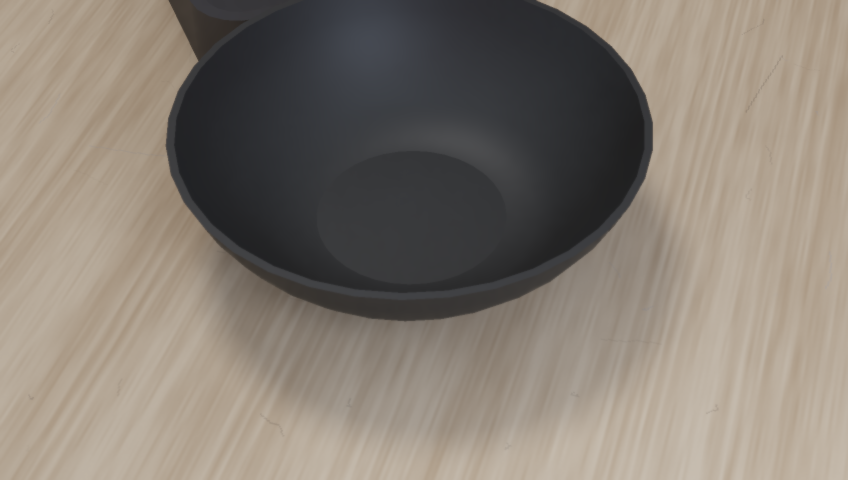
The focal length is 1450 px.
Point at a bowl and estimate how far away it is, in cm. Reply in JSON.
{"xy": [409, 150], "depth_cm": 58.1}
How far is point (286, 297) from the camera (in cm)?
53.2
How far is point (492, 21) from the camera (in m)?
0.580
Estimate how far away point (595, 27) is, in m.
0.644
